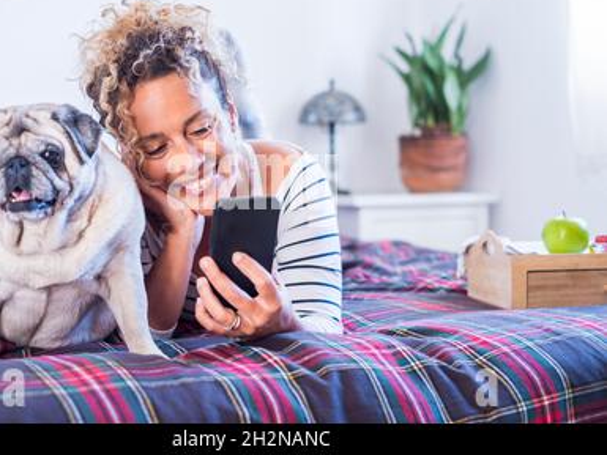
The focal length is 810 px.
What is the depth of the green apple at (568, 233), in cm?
141.3
